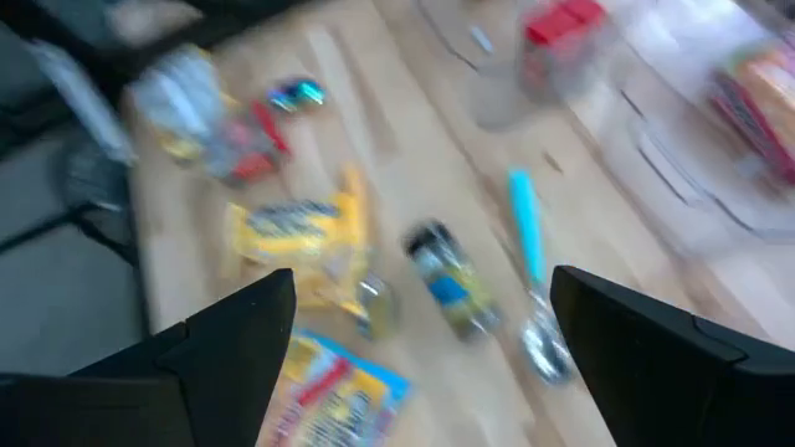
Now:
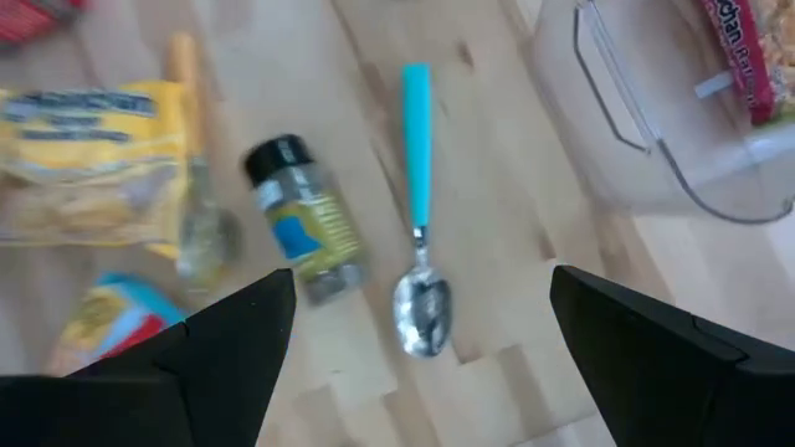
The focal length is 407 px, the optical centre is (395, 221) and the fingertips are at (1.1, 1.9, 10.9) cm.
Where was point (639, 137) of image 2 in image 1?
[694, 193]
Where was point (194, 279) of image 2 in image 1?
[369, 329]
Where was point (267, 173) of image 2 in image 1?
[424, 246]
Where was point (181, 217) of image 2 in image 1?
[362, 285]
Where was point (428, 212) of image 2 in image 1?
[541, 271]
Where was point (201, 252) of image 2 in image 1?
[376, 309]
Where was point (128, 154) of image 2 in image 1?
[325, 243]
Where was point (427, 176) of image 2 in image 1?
[538, 245]
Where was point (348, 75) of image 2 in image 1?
[469, 183]
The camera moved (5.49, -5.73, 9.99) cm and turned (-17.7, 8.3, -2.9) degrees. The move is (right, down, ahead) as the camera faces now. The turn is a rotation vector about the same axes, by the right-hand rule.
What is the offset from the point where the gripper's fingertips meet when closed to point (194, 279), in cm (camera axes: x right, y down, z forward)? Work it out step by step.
Same point in image 1: (369, 329)
Lens distortion: small
Without the rotation = (369, 329) rotated by (17.7, -8.3, 2.9) degrees = (308, 199)
Shift in x = 308 - 194 = 114 px
Pixels from centre = 308 - 395 = -87 px
Depth = (focal length * move right - pixels from centre * move ahead) / shift = (407 * 5.49 - (-87) * 9.99) / 114 = (2234.43 - (-869.13)) / 114 = 3103.56 / 114 = 27.2 cm
Right of the camera: about -13.6 cm
Down from the camera: about 3.9 cm
Offset = (right, down, depth) - fingertips = (-13.6, 3.9, 27.2) - (1.1, 1.9, 10.9) = (-14.7, 2.0, 16.3) cm
Would the fingertips close on that exact spot? no
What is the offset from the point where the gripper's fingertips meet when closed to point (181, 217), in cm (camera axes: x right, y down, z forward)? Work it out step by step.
Same point in image 1: (362, 285)
Lens distortion: small
Without the rotation = (362, 285) rotated by (17.7, -8.3, 2.9) degrees = (301, 155)
Shift in x = 301 - 181 = 120 px
Pixels from centre = 301 - 395 = -94 px
Depth = (focal length * move right - pixels from centre * move ahead) / shift = (407 * 5.49 - (-94) * 9.99) / 120 = (2234.43 - (-939.06)) / 120 = 3173.49 / 120 = 26.4 cm
Right of the camera = (x - centre x) * depth / focal length = (181 - 395) * 26.4 / 407 = -13.9 cm
Down from the camera = (y - centre y) * depth / focal length = (217 - 221) * 26.4 / 407 = -0.3 cm
Offset = (right, down, depth) - fingertips = (-13.9, -0.3, 26.4) - (1.1, 1.9, 10.9) = (-15.0, -2.2, 15.5) cm
Would the fingertips close on that exact spot? no
